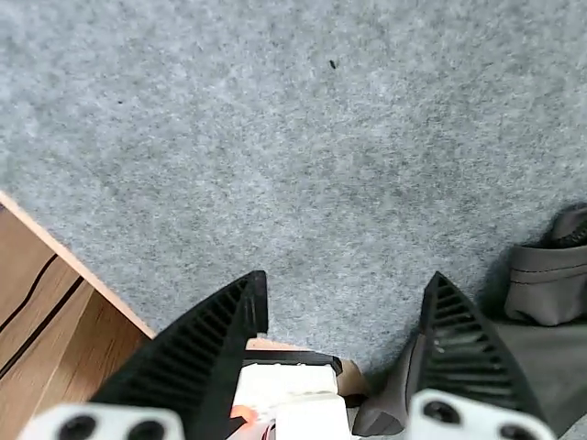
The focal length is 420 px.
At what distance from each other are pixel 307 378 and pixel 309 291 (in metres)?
0.059

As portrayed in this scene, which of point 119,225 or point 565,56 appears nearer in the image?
point 565,56

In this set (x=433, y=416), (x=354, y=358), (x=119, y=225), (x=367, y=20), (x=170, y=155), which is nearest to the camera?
(x=433, y=416)

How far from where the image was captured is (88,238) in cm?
20.2

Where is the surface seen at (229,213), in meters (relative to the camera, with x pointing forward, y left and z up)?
(0.197, 0.025, 0.002)

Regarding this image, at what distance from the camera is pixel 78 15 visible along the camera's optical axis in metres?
0.143

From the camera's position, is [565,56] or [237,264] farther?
[237,264]

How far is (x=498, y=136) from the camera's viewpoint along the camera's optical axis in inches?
7.00

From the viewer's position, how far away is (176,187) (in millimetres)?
187

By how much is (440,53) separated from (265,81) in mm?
66

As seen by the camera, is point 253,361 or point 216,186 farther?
point 253,361

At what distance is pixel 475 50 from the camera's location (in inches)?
6.19

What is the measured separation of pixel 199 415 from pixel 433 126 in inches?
5.67

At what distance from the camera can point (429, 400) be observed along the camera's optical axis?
0.076 meters

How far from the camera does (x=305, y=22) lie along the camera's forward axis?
149 millimetres

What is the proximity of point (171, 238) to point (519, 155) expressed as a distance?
0.536 feet

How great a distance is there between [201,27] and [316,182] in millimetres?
79

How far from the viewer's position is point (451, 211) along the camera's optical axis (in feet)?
0.656

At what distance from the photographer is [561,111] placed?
0.172 meters

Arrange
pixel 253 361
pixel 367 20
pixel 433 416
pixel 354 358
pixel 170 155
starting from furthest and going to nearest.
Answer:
1. pixel 354 358
2. pixel 253 361
3. pixel 170 155
4. pixel 367 20
5. pixel 433 416

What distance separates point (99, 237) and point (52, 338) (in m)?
0.136

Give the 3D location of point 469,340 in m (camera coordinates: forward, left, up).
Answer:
(0.095, -0.042, -0.028)

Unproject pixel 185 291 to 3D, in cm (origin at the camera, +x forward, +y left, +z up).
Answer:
(22.6, 5.3, -4.0)
